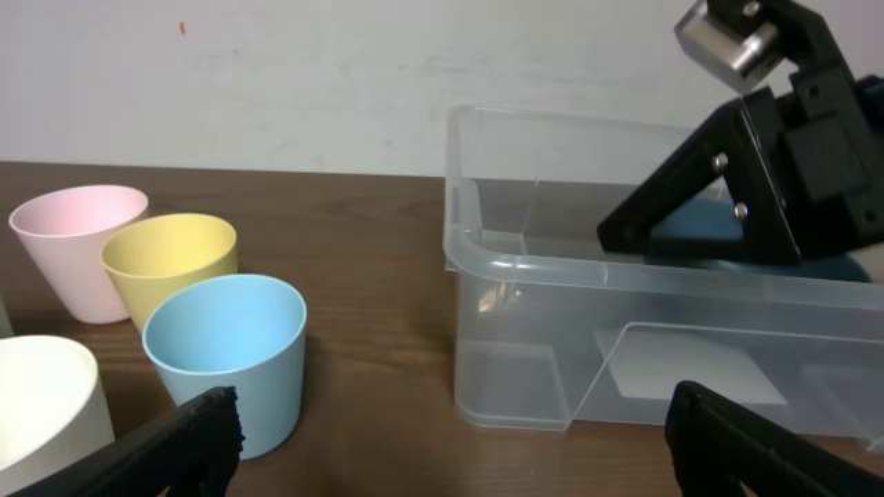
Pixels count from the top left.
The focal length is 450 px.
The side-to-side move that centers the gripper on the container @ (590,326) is 7 cm right.
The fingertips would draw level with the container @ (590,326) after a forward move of 11 cm.
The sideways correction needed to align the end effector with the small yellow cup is 19 cm left.
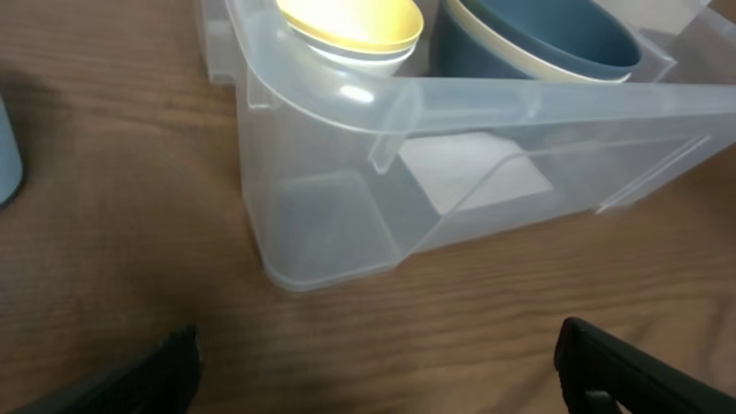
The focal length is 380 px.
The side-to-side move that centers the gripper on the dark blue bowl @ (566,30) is 19 cm right.
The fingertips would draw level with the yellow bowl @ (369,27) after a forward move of 27 cm.
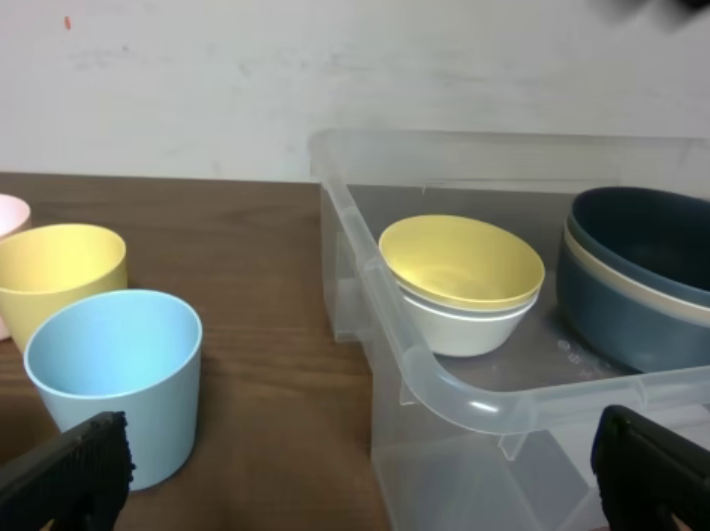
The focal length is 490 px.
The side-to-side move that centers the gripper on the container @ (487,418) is 4 cm right.
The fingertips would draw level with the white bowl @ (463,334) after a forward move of 21 cm.
